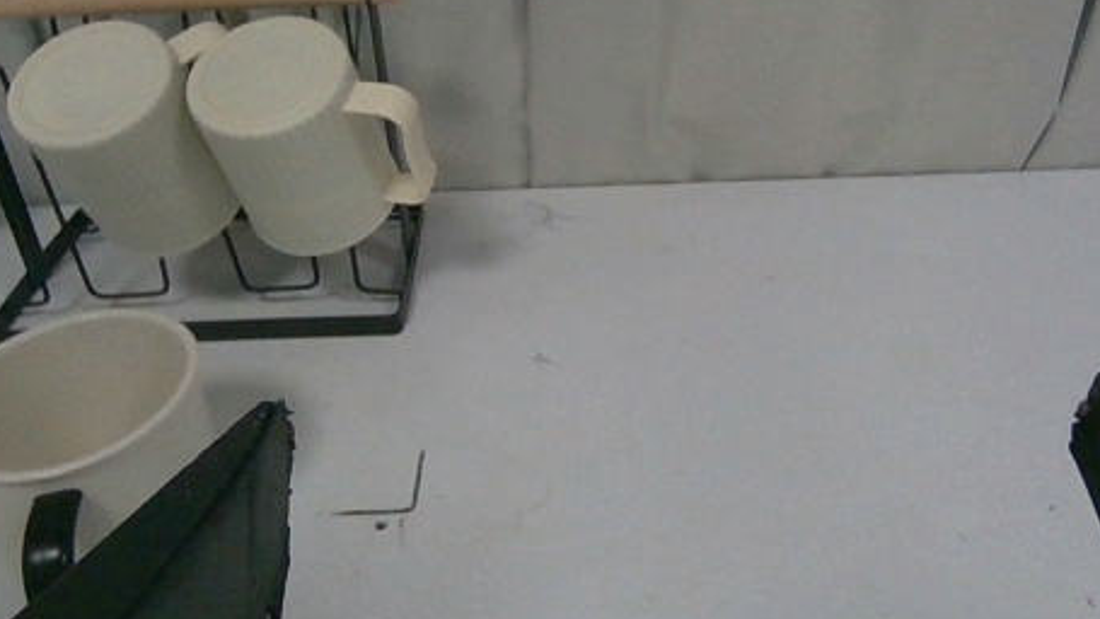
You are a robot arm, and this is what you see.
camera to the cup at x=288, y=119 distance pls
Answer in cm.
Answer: 42.0
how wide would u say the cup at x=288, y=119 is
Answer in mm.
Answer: 82
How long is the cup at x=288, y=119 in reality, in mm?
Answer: 117
